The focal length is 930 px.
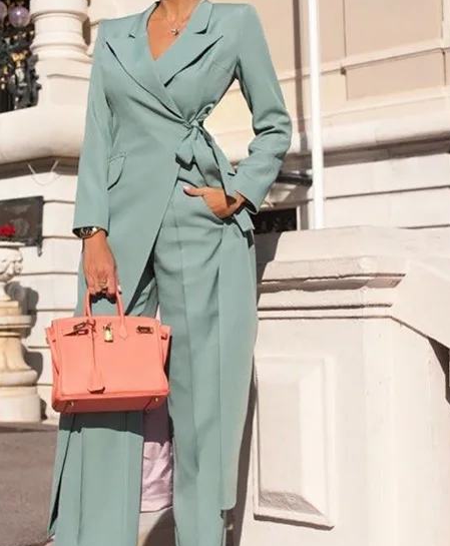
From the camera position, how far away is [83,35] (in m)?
11.7

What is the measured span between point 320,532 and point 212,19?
58.4 inches

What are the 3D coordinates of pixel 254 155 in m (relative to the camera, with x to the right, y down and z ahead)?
(0.08, -0.32, 2.51)

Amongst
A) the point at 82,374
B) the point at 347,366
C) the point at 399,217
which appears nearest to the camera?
the point at 82,374

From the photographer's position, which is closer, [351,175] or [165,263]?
[165,263]

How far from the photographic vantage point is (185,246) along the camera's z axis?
2.43m

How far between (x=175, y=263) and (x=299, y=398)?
573 millimetres

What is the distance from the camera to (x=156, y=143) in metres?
2.47

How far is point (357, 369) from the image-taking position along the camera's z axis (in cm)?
262

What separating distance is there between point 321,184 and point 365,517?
4608mm

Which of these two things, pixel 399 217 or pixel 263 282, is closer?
pixel 263 282

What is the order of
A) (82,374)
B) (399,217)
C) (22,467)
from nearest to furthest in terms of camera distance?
(82,374) < (22,467) < (399,217)

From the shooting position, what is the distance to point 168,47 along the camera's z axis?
2545mm

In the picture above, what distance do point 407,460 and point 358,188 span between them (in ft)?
24.3

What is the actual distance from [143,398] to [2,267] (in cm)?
756

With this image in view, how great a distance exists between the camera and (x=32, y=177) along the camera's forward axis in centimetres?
1056

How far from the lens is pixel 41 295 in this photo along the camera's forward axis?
33.4ft

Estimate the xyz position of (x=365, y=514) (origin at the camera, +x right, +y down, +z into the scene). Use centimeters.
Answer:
(38, 66, 258)

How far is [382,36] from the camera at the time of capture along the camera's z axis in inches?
394

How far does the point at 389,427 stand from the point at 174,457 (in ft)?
1.97

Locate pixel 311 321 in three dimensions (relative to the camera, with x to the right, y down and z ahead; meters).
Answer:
(0.25, 0.14, 2.72)

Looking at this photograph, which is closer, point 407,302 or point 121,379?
point 121,379

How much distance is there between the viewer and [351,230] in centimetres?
267
